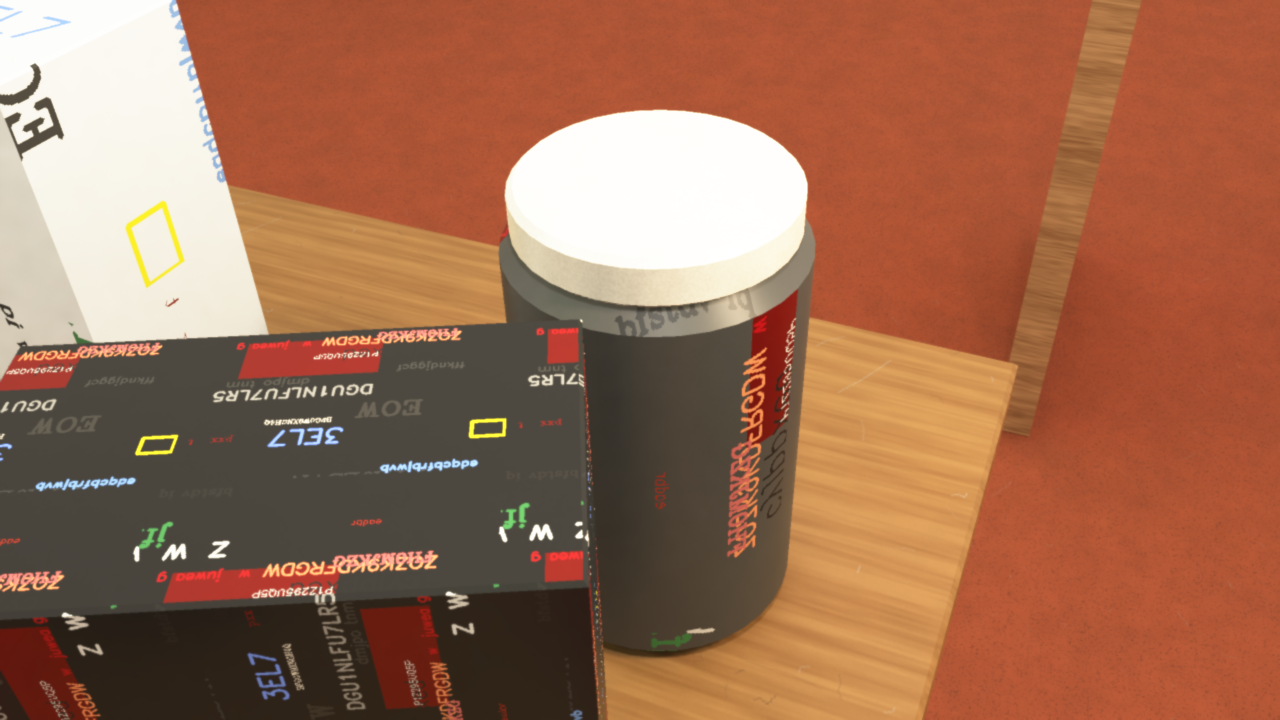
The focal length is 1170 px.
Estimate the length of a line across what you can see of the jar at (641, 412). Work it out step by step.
True size ≈ 16.4 cm
Edges: (621, 645), (669, 111)
Size in the image = √((669 − 621)² + (645 − 111)²) = 536 px
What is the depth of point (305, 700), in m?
0.18
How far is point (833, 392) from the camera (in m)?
0.47
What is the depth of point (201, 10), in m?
2.40
